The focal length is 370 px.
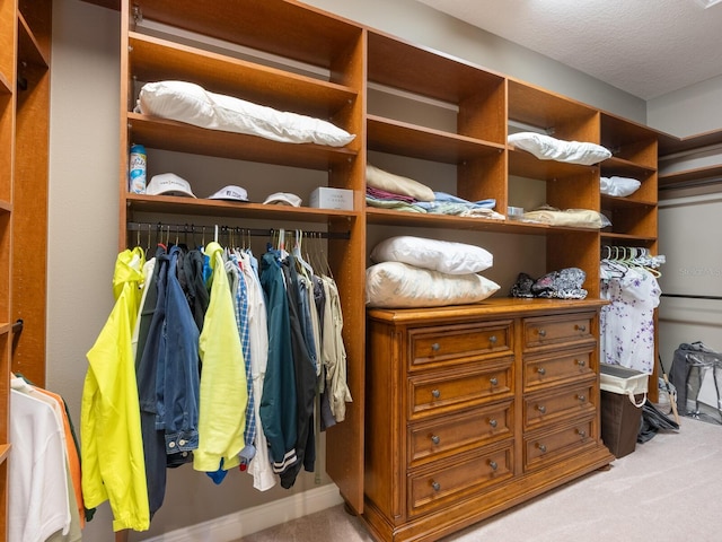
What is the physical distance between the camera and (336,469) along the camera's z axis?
5.79 ft

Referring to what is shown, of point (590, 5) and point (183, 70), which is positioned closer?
point (183, 70)

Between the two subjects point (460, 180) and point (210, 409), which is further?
point (460, 180)

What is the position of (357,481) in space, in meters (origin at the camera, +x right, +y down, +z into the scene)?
(-0.02, 0.90, 1.57)

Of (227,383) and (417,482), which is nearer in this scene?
(227,383)

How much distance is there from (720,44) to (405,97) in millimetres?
2340

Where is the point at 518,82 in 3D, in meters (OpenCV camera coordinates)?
(0.86, -1.03, 2.01)

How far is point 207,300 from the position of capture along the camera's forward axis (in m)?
1.28

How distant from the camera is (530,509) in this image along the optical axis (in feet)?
5.94

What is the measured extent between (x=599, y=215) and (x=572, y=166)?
0.36 meters

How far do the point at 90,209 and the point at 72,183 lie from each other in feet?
0.36

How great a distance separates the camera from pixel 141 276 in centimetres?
122

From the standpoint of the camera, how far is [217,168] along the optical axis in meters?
1.64

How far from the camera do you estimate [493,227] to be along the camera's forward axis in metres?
2.18

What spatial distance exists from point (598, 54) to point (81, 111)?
127 inches

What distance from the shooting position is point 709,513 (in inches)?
69.9

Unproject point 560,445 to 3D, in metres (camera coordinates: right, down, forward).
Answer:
(1.10, 0.96, 2.02)

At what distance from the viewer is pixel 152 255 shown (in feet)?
5.03

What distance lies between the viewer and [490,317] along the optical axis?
1.74 m

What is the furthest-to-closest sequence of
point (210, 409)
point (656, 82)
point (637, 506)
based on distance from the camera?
1. point (656, 82)
2. point (637, 506)
3. point (210, 409)

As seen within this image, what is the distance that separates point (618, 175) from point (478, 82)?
180 centimetres

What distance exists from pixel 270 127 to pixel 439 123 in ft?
4.10

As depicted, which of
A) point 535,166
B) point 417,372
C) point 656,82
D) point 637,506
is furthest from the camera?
point 656,82
